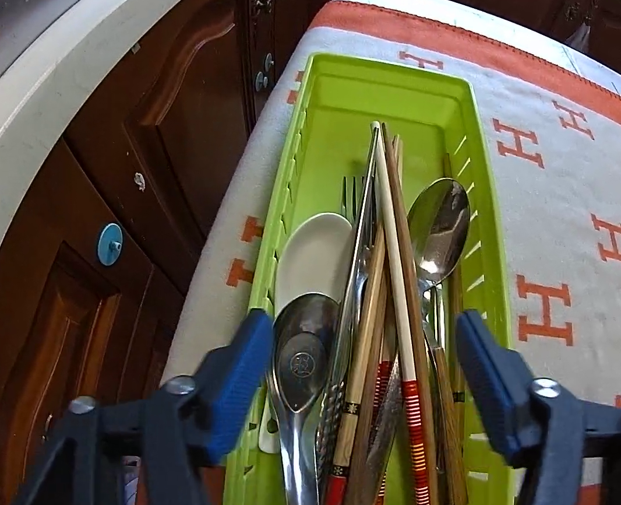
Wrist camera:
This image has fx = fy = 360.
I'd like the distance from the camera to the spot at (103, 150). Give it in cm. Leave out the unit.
24.4
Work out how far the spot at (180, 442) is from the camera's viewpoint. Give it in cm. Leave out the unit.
6.9
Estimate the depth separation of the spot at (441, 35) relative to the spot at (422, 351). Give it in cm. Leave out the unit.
16.3
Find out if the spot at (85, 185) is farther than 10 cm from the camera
Yes.
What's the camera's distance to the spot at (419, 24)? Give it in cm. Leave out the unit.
33.5
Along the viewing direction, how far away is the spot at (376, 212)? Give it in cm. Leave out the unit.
18.8
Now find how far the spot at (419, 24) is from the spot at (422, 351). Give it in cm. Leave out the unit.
35.9
